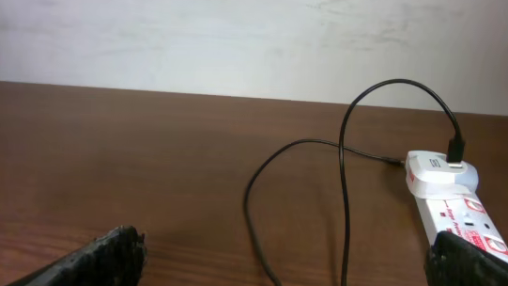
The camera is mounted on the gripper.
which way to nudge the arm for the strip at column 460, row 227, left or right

Right.

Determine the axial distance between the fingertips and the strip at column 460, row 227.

16.4 centimeters.

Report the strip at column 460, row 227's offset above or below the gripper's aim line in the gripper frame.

Down 14.0 centimeters.

